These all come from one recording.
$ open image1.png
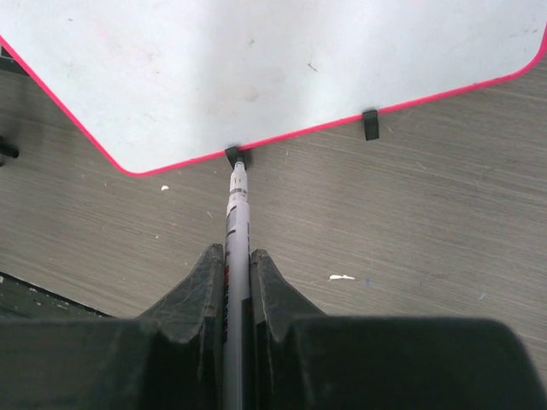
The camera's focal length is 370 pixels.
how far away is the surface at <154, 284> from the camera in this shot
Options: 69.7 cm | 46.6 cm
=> 46.6 cm
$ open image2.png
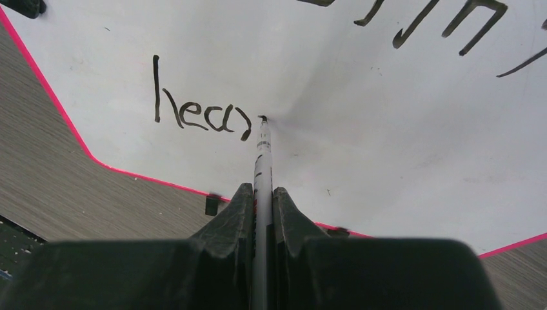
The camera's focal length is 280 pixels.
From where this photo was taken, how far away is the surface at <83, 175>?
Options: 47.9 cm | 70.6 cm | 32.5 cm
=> 32.5 cm
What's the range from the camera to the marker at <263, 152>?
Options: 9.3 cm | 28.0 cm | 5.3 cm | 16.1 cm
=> 16.1 cm
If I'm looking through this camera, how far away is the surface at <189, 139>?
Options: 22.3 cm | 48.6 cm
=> 22.3 cm
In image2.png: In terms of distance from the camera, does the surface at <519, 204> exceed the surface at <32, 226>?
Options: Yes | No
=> No
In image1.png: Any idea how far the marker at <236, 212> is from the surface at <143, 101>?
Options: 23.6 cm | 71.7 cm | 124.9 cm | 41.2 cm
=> 23.6 cm
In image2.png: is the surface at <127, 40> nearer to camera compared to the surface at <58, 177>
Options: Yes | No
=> Yes
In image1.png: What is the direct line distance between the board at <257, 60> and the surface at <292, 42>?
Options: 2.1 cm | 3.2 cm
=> 3.2 cm
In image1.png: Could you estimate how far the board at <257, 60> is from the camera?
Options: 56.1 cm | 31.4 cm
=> 31.4 cm
